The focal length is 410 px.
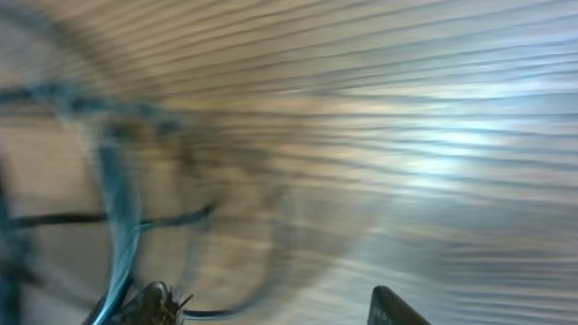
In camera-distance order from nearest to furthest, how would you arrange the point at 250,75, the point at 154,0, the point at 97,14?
the point at 250,75 → the point at 154,0 → the point at 97,14

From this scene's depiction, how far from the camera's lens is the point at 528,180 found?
0.177 meters

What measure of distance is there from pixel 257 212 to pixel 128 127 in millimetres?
119

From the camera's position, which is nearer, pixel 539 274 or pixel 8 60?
pixel 539 274

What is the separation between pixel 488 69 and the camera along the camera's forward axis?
18.4 centimetres

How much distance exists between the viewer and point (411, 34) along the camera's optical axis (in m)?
0.198

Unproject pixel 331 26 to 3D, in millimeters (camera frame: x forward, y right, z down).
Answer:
(216, 23, -72)

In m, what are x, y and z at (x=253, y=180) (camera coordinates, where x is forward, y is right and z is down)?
(0.238, -0.021, 0.010)

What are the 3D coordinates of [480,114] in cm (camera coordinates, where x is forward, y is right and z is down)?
(18.5, 8.7, -2.2)

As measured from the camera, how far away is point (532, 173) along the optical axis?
0.579ft

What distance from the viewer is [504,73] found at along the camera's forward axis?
0.181m

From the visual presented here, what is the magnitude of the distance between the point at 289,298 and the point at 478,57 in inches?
6.15

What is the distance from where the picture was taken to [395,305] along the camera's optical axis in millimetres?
82

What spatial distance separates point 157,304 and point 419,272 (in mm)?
149

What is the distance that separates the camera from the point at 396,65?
20.1 cm

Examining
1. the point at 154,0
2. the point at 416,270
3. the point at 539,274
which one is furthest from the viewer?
the point at 154,0

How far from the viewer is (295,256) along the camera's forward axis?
22.6cm

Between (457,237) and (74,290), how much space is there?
277mm

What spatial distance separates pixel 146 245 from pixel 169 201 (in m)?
0.038

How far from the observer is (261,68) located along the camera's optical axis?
0.772 ft

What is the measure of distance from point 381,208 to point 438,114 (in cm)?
5.3

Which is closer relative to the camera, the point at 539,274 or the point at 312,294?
the point at 539,274
